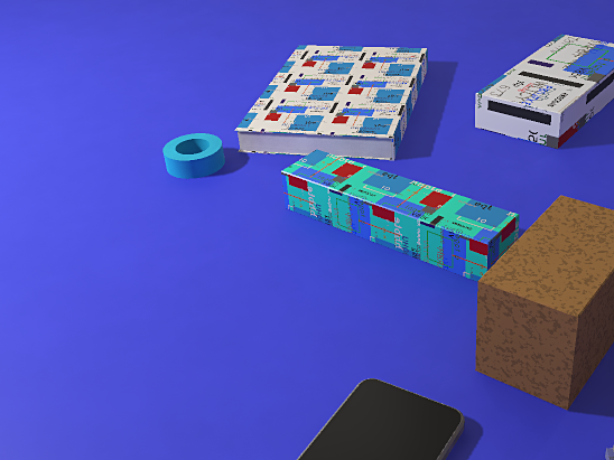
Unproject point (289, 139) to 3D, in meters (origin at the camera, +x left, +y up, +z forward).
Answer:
(0.016, 0.086, 0.757)

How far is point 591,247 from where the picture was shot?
0.474 m

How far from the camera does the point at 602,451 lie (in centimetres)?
43.6

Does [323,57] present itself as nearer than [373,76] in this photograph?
No

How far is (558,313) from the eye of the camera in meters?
0.431

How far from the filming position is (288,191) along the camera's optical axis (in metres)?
0.669

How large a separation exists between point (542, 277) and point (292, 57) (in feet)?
1.737

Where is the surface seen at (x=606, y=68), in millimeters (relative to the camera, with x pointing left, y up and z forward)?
(-299, 162, 778)

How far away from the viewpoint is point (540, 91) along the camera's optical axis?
2.453 ft

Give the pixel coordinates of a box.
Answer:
(400, 213)

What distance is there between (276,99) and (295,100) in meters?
0.020

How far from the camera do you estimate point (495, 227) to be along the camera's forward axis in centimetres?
56.4

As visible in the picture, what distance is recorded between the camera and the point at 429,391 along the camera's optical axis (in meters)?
0.488

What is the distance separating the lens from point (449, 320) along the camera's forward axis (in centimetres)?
54.1

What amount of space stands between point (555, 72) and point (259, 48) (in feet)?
1.276

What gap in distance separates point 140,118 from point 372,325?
429 mm
